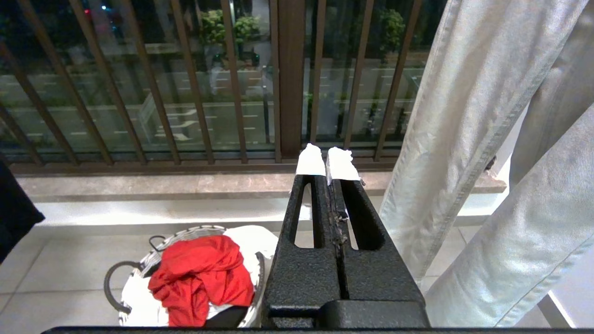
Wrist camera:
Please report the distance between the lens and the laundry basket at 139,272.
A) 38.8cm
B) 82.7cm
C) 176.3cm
B
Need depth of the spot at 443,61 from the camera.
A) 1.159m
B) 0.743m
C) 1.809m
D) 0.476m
D
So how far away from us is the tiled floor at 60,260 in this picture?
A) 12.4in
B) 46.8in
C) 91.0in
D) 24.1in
B
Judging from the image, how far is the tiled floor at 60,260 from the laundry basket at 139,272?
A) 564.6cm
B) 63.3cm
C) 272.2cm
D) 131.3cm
B
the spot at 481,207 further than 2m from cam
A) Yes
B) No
B
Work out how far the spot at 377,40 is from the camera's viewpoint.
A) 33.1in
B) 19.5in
A
